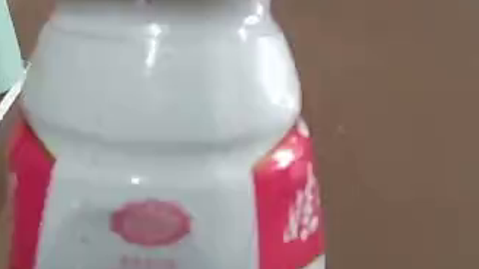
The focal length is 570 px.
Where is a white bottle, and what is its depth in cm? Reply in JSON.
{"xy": [167, 252], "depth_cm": 7.8}
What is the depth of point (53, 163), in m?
0.079
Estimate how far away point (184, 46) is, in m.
0.077
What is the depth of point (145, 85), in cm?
7.6
